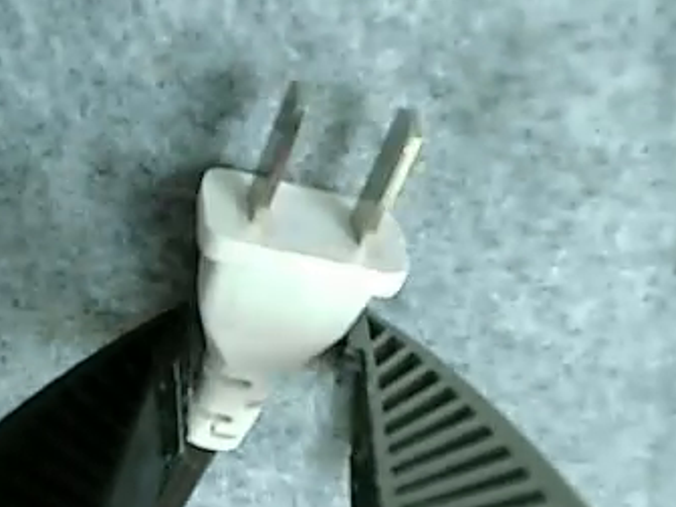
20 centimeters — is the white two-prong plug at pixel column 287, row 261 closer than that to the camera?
Yes

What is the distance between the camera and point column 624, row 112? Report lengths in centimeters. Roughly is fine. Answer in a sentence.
Point column 624, row 112 lies at roughly 13 centimeters from the camera.

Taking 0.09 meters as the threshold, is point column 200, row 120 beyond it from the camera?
Yes

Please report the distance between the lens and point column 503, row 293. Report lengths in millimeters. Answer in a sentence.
Seen from the camera, point column 503, row 293 lies at a depth of 141 millimeters.

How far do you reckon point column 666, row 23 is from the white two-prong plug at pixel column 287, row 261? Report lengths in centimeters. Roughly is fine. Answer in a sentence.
Going straight from point column 666, row 23 to the white two-prong plug at pixel column 287, row 261 covers 6 centimeters.

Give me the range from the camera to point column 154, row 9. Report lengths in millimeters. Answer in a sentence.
Relative to the camera, point column 154, row 9 sits at a depth of 114 millimeters.

